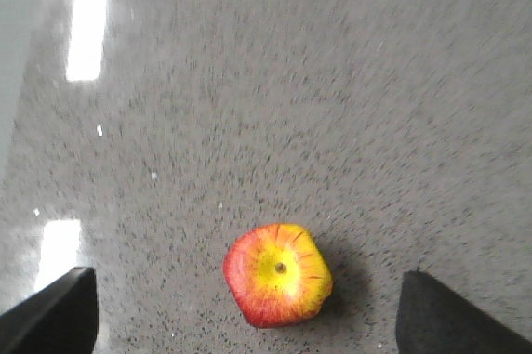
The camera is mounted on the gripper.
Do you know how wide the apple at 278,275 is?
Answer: around 5.7 centimeters
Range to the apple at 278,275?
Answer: around 27.3 centimeters
